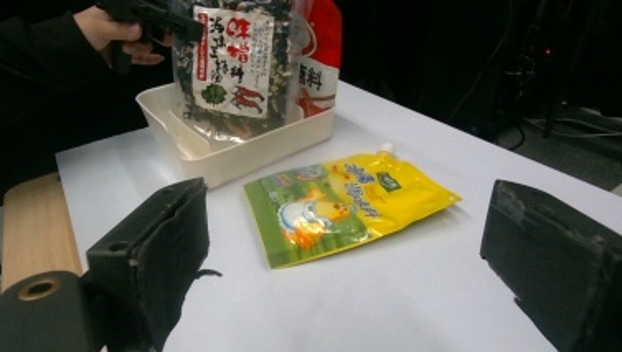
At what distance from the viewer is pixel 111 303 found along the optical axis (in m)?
0.063

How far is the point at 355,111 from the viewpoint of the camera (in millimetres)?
592

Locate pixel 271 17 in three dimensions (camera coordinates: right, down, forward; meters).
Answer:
(-0.044, -0.176, 0.400)

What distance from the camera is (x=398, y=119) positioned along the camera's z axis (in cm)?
55.8

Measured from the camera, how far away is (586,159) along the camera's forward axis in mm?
1555

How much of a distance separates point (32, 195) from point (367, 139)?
0.459 m

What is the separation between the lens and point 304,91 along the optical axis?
0.492 meters

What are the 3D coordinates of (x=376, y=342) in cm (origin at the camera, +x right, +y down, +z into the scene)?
(4.9, 12.3, 26.2)

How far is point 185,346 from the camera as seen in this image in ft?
0.878

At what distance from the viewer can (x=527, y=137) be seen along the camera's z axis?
1.724 meters

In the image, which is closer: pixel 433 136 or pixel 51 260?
pixel 51 260

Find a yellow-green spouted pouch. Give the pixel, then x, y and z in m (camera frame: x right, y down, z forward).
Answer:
[343, 204], at (0.034, 0.029, 0.365)

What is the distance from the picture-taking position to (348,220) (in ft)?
1.138

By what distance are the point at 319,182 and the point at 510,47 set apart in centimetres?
134.8

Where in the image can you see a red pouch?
(319,60)

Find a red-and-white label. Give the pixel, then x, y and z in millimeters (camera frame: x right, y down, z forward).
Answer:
(230, 66), at (-96, -129, 427)

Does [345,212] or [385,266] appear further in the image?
[345,212]

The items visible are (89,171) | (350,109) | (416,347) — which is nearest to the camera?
(416,347)

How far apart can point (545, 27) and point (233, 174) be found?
76.92 inches

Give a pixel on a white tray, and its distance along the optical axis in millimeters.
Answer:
[233,162], 421 millimeters

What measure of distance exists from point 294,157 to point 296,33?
0.505ft
